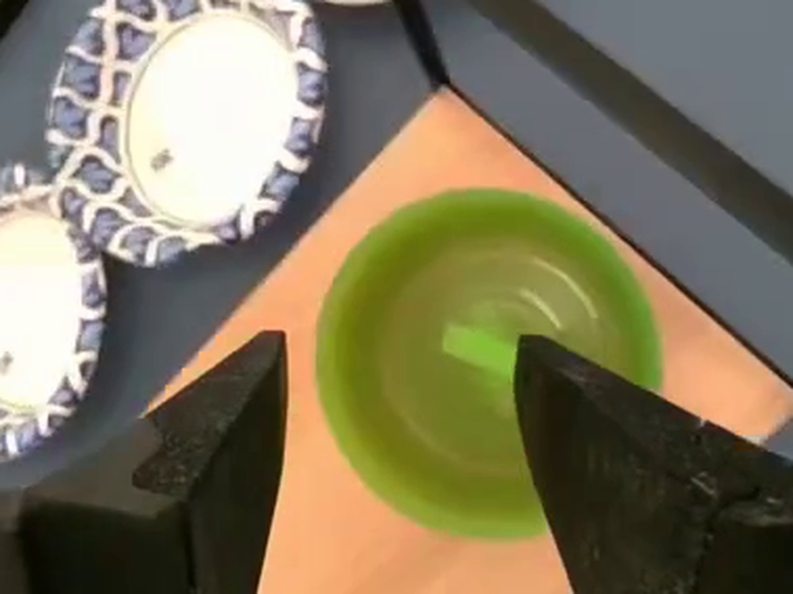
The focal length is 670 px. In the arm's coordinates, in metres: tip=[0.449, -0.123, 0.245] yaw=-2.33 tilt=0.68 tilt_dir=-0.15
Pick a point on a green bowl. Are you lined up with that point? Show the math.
Green bowl: pixel (484, 270)
Spot straight below the gripper: (565, 370)
Error right in the picture: about -0.019 m
Error up in the picture: about 0.037 m
Picture right, in the arm's axes = (cos(yaw), sin(yaw)) = (cos(-2.33), sin(-2.33)) = (-0.688, -0.725)
Picture up, in the arm's axes = (-sin(yaw), cos(yaw)) = (0.725, -0.688)
Move = error right * picture right + error up * picture up = -0.019 * (-0.688, -0.725) + 0.037 * (0.725, -0.688) = (0.040, -0.012) m
Target = tip + move = (0.449, -0.123) + (0.040, -0.012) = (0.489, -0.135) m
Length of the move = sqrt(0.040^2 + (-0.012)^2) = 0.042 m
Lined up (within 0.02 m)? 0.042 >= 0.02, so no
